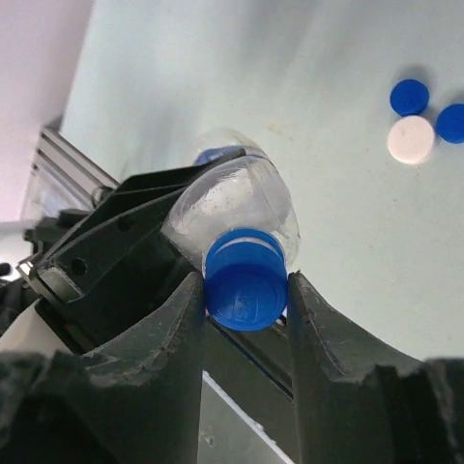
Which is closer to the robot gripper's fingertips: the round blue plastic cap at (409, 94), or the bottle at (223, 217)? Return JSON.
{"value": "bottle"}
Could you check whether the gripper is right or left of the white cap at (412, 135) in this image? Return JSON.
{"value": "left"}
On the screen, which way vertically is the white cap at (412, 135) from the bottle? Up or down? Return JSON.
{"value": "up"}
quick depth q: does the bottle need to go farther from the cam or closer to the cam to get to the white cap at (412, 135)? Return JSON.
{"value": "farther"}
